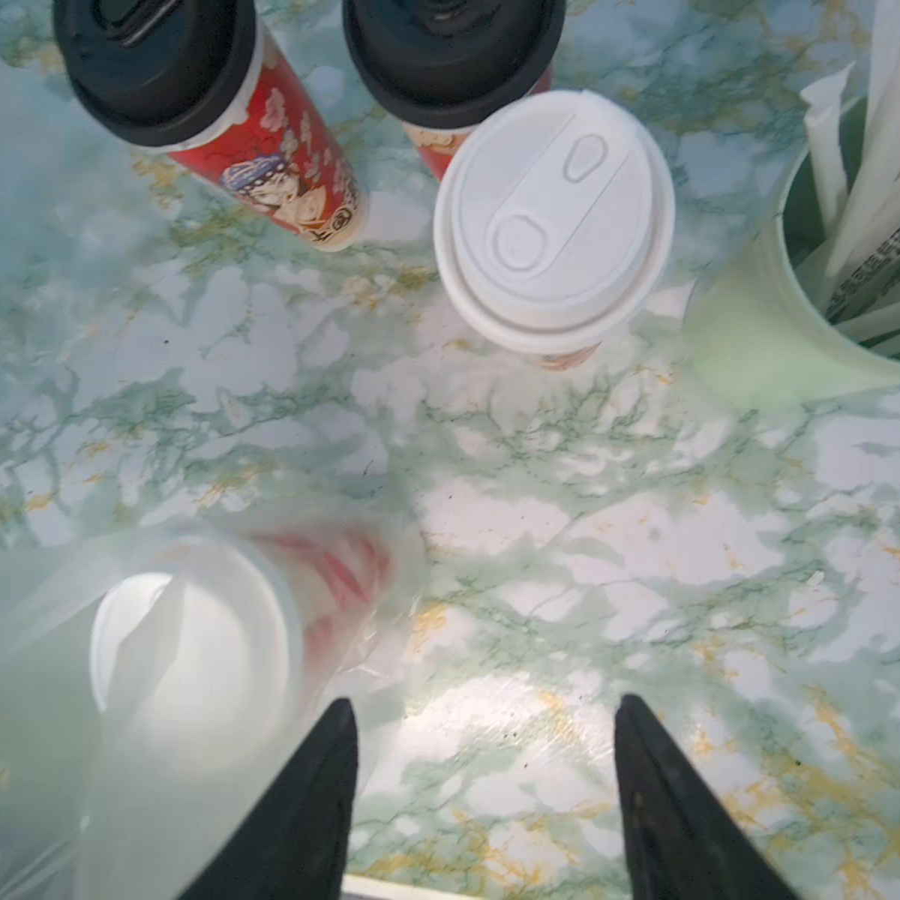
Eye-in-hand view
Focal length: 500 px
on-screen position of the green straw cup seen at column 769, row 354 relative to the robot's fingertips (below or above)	Above.
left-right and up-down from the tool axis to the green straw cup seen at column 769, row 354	Right 13.7 centimeters; up 1.7 centimeters.
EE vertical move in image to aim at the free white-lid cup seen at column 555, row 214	Up.
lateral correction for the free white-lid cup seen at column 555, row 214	Right.
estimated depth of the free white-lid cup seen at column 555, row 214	17.8 centimeters.
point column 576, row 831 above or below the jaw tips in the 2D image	Below.
